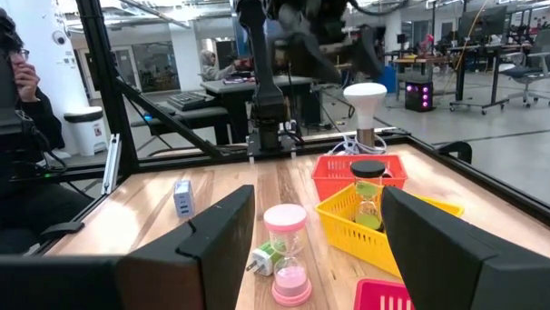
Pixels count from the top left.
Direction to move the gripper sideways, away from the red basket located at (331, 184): left.
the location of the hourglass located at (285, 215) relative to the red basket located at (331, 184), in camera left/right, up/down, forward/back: 2.8 in left, 0.4 in down and 7.4 in back
